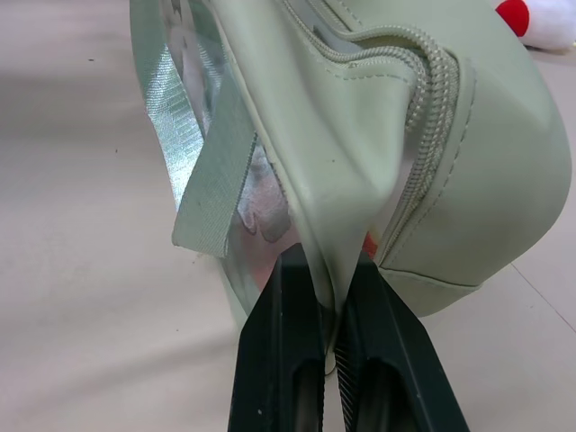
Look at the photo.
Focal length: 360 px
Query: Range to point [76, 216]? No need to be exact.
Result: Point [76, 216] sits about 0.21 m away.
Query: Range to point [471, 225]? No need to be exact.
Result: Point [471, 225] sits about 0.08 m away.
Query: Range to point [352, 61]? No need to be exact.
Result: Point [352, 61] sits about 0.08 m away.
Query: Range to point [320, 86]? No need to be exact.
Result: Point [320, 86] sits about 0.08 m away.
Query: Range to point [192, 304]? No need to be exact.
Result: Point [192, 304] sits about 0.19 m away.
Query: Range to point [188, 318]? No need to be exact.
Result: Point [188, 318] sits about 0.19 m away.
